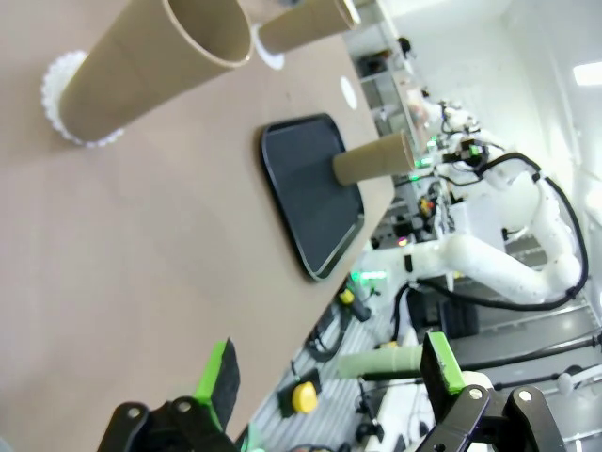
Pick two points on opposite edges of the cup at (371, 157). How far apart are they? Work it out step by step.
Physical span ~ 7.0 cm
Edge pixels: (368, 143), (376, 177)
Span in pixels = sqrt((376 - 368)**2 + (177 - 143)**2) = 35 px
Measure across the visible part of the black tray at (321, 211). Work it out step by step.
Physical span ~ 26.1 cm
Edge pixels: (291, 120), (338, 259)
Span in pixels = sqrt((338 - 291)**2 + (259 - 120)**2) = 147 px
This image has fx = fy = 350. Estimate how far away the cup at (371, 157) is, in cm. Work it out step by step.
Distance = focal length * physical span / span in pixels = 350 * 7.0 / 35 = 70.0 cm
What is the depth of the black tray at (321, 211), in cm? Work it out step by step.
Distance = focal length * physical span / span in pixels = 350 * 26.1 / 147 = 62.1 cm
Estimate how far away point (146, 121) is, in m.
0.32
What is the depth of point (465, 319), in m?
3.12
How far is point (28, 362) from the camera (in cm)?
17.5
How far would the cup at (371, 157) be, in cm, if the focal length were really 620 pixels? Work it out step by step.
Distance = focal length * physical span / span in pixels = 620 * 7.0 / 35 = 124.0 cm
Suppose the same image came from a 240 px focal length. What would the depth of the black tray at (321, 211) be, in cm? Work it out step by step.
Distance = focal length * physical span / span in pixels = 240 * 26.1 / 147 = 42.6 cm
